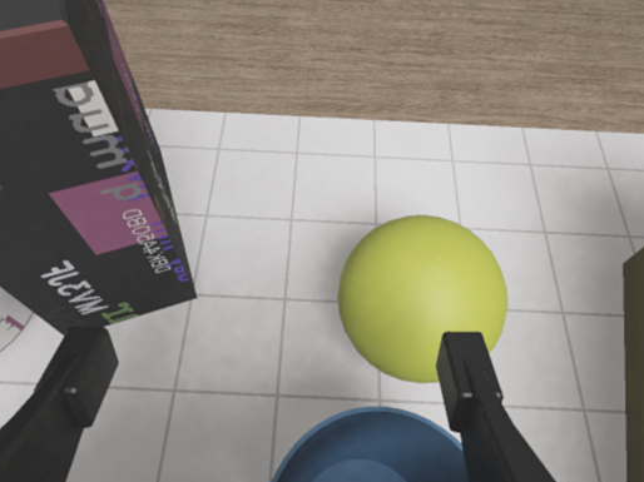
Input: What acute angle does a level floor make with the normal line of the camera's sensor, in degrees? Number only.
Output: 61
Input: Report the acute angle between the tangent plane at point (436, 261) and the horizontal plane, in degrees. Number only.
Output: 3
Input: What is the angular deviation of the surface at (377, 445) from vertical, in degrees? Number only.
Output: 11
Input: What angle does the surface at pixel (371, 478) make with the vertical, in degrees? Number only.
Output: 90
